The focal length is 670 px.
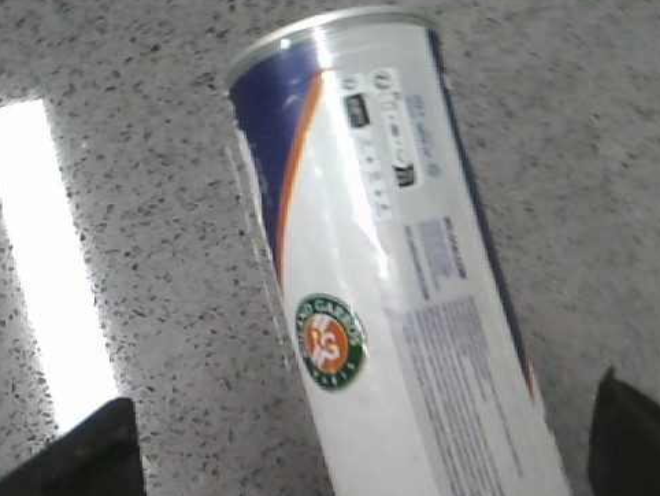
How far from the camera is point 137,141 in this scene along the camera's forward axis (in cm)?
25.5

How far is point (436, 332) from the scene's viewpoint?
19.0 centimetres

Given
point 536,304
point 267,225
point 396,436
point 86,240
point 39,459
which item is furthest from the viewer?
point 536,304

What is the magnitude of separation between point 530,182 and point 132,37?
16.7 cm

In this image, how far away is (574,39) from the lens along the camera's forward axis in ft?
0.947

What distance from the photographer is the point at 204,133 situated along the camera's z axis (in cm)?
25.9

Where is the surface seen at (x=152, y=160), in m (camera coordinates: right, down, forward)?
(-0.066, -0.032, 0.255)

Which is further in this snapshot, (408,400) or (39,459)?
(408,400)

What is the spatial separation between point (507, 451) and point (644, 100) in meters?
0.179

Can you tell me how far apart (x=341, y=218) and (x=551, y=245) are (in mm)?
121

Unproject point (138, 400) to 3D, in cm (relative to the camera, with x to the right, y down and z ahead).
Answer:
(-6.8, 5.4, 24.4)

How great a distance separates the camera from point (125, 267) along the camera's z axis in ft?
0.817

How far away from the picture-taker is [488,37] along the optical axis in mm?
283

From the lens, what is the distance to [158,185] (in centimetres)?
25.4

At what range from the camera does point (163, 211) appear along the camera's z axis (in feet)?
0.831

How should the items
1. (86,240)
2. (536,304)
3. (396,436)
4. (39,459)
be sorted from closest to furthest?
(39,459) → (396,436) → (86,240) → (536,304)

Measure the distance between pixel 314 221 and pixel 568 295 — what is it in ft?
0.431

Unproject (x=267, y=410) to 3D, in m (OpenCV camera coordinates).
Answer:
(-0.023, 0.060, 0.249)

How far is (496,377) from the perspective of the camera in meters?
0.195

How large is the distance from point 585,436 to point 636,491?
18.3cm

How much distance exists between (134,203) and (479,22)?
0.521 feet

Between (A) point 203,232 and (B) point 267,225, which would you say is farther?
(A) point 203,232

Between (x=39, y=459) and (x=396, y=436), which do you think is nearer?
(x=39, y=459)
